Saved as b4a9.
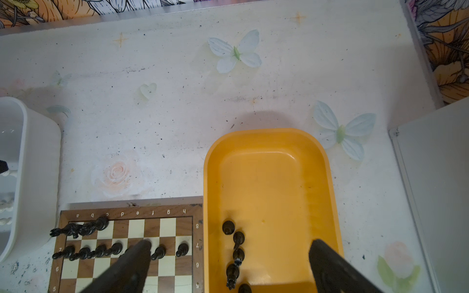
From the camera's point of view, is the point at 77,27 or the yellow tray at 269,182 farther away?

The point at 77,27

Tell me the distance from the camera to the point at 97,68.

0.343 m

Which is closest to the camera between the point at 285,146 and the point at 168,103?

The point at 285,146

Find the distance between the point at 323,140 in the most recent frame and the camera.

0.284 m

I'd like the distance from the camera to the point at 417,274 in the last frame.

0.237 m

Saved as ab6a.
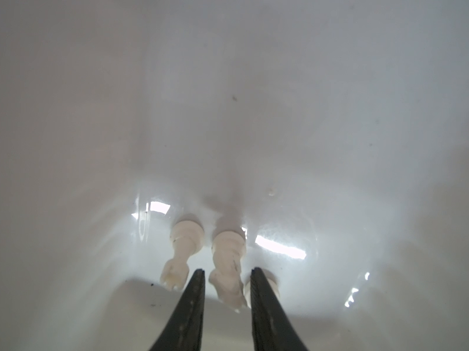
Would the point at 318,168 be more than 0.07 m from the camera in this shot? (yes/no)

Yes

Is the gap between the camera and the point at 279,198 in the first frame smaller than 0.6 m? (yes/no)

Yes

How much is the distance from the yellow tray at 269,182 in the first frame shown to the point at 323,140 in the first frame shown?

0.118 m

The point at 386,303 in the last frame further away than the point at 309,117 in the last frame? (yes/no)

Yes

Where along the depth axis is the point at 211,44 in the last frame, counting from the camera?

0.074 m

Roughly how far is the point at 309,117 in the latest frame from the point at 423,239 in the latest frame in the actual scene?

0.076 m

